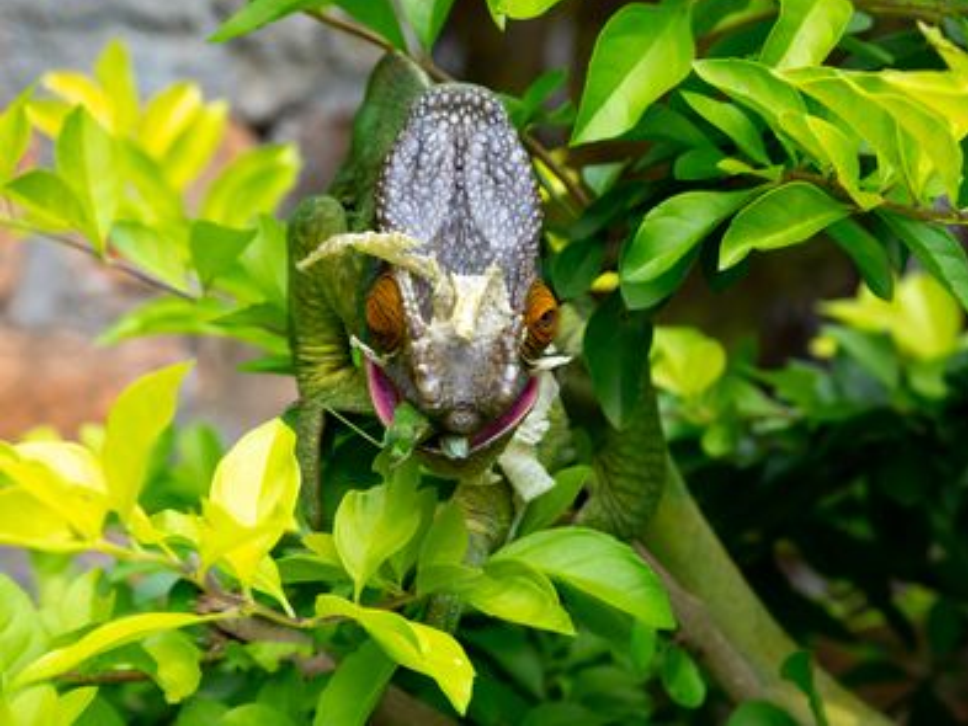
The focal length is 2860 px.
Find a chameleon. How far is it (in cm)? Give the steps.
Location: (447, 311)
Edges: (368, 84), (584, 522)
Size in pixels = √((584 − 368)² + (522 − 84)²) = 488 px
Physical size ≈ 7.7 cm
Distance from the camera = focal length × physical size / size in pixels = 2860 × 7.7 / 488 = 45.1 cm
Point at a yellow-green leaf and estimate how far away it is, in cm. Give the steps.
Location: (107, 641)
Edges: (16, 678), (225, 614)
Size in pixels = √((225 − 16)² + (678 − 614)²) = 219 px
Physical size ≈ 3.1 cm
Distance from the camera = focal length × physical size / size in pixels = 2860 × 3.1 / 219 = 40.5 cm
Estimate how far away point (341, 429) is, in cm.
49.8
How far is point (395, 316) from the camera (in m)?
0.436
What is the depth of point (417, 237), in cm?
44.7
